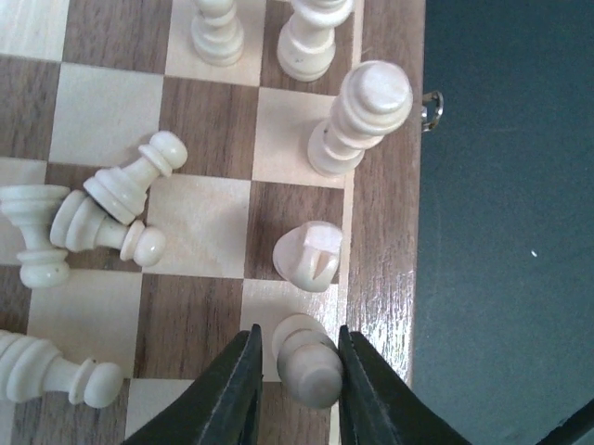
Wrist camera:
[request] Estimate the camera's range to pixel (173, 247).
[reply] Its depth is about 109 mm.
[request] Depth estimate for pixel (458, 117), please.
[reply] 151 mm.
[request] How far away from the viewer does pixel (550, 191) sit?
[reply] It's 154 mm away.
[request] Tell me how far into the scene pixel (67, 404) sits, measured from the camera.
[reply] That's 102 mm.
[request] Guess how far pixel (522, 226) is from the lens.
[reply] That's 151 mm.
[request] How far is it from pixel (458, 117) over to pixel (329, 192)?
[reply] They're about 75 mm apart.
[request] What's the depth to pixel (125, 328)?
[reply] That's 106 mm.
